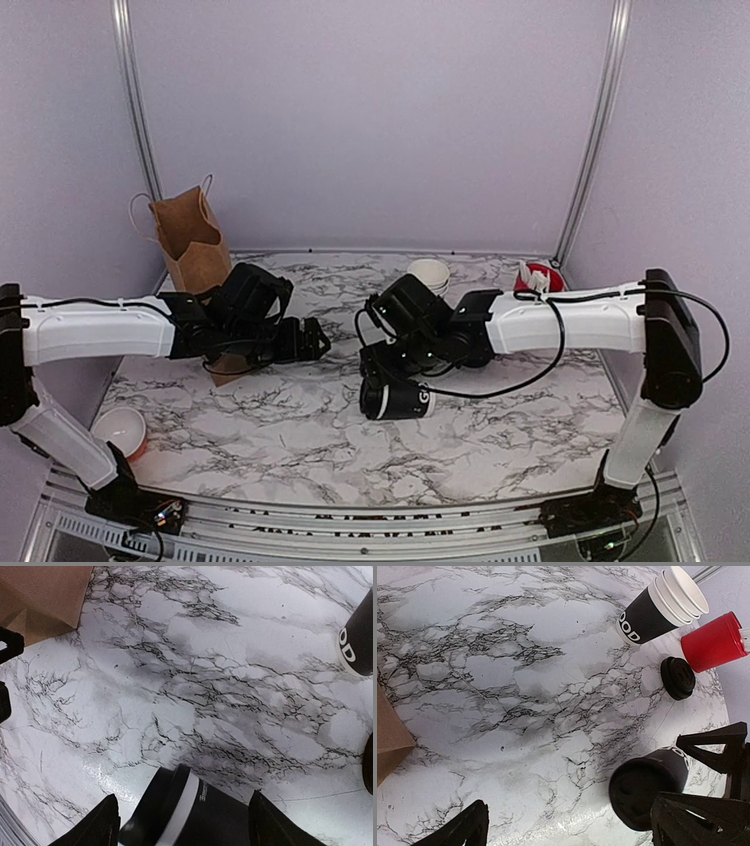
depth of the spot at pixel [199, 707] (centimetres) = 19.4
depth at the spot at pixel [234, 780] (centimetres) = 17.7
the spot at pixel [297, 716] depth (centimetres) = 17.8
